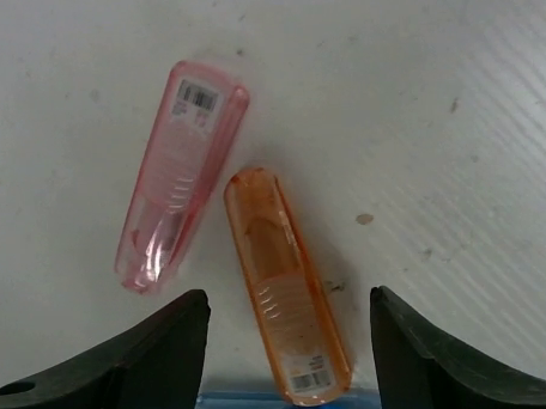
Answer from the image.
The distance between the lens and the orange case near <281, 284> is 155 mm.
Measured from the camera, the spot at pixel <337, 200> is 161 mm away.
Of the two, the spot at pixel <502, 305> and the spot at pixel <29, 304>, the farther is the spot at pixel <29, 304>.
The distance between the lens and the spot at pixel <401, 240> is 158 mm.
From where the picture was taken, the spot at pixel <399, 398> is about 101 mm away.
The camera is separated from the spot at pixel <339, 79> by 156 mm.
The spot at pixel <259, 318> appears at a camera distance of 160 mm.
